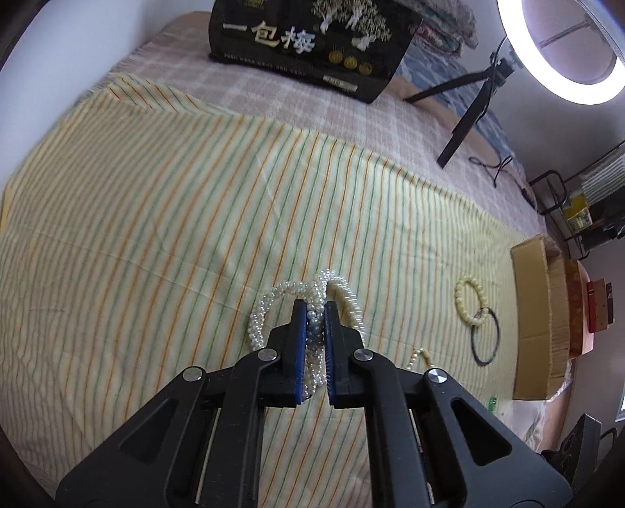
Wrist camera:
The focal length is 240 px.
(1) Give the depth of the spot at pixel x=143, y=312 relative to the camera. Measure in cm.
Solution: 12.3 cm, roughly.
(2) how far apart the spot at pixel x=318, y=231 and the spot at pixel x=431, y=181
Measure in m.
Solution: About 0.178 m, straight-line.
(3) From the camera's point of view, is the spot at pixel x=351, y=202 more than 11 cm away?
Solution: yes
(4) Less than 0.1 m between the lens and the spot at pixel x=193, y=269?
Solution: no
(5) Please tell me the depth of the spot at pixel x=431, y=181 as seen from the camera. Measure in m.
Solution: Maybe 0.266 m.
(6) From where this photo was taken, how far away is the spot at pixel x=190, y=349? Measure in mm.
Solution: Depth: 127 mm.
